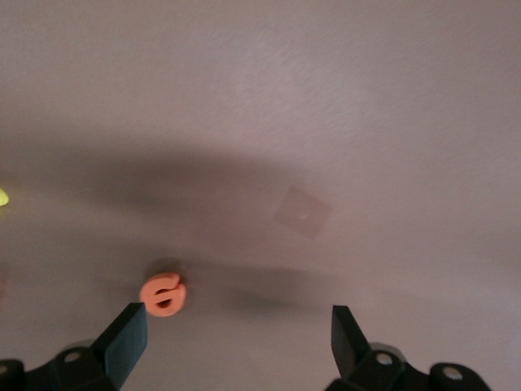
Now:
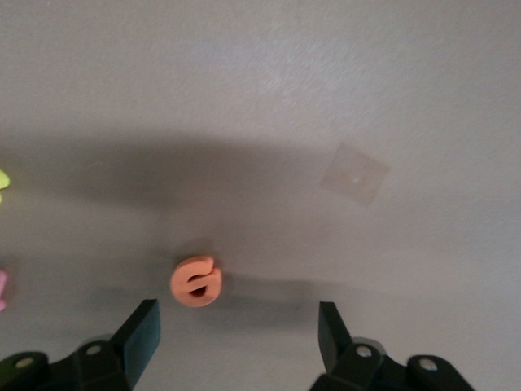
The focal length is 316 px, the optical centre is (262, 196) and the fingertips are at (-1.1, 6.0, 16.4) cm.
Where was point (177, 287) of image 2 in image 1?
[146, 298]
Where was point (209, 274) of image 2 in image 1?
[174, 289]
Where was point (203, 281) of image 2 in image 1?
[169, 295]
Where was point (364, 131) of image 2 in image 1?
[311, 177]
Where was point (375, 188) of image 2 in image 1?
[320, 224]
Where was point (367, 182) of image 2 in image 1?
[313, 219]
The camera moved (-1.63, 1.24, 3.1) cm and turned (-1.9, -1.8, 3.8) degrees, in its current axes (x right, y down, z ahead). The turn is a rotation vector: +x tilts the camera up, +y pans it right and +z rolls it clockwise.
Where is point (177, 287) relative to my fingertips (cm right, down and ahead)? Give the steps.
Match in image 1: (146, 298)
Lens distortion: small, but the parallax is too slight for a reliable depth
Depth ~ 15.8 cm
Right of the camera = (x - centre x) * depth / focal length = (177 - 262) * 15.8 / 316 = -4.2 cm
Down from the camera = (y - centre y) * depth / focal length = (287 - 196) * 15.8 / 316 = 4.5 cm
From the fingertips = (right, down, depth) - fingertips = (-4.2, 4.5, 15.8) - (-1.1, 6.0, 16.4) = (-3.1, -1.5, -0.6) cm
Would closing now pinch that exact spot? maybe
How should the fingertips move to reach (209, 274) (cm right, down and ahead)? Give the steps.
Match in image 1: (174, 289)
Lens distortion: small
Corrected for the turn = (174, 289) rotated by (1.9, 1.8, -3.8) degrees = (191, 282)
Parallax in x = 191 - 209 = -18 px
Pixels from centre = 191 - 262 = -71 px
Depth = (focal length * move right - pixels from centre * move ahead) / parallax = (316 * (-1.63) - (-71) * 3.1) / (-18) = (-515.08 - (-220.1)) / (-18) = -294.98 / (-18) = 16.4 cm
Right of the camera = (x - centre x) * depth / focal length = (209 - 262) * 16.4 / 316 = -2.8 cm
Down from the camera = (y - centre y) * depth / focal length = (274 - 196) * 16.4 / 316 = 4.0 cm
From the fingertips = (right, down, depth) - fingertips = (-2.8, 4.0, 16.4) - (-1.1, 6.0, 16.4) = (-1.7, -2.0, 0.0) cm
Would closing now pinch that exact spot? no
